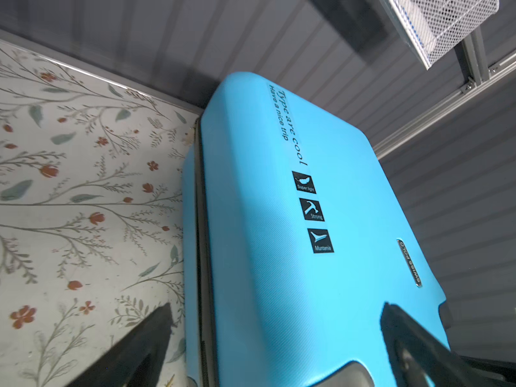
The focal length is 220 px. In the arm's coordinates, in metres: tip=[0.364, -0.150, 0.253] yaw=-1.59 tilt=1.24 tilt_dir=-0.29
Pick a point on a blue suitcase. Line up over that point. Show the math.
Blue suitcase: at (311, 246)
Going straight down, the gripper lands at: (142, 357)
Offset right in the picture ≈ 0.059 m
Offset up in the picture ≈ 0.060 m
Picture right, in the arm's axes = (cos(yaw), sin(yaw)) = (cos(-1.59), sin(-1.59)) = (-0.019, -1.000)
Picture up, in the arm's axes = (-sin(yaw), cos(yaw)) = (1.000, -0.019)
Move = offset right × picture right + offset up × picture up = 0.059 × (-0.019, -1.000) + 0.060 × (1.000, -0.019) = (0.059, -0.060) m
Goal = tip + move = (0.364, -0.150) + (0.059, -0.060) = (0.423, -0.210) m
Length of the move = √(0.059² + (-0.060)²) = 0.084 m
Lined up to begin with (within 0.02 m)? 0.084 ≥ 0.02, so no
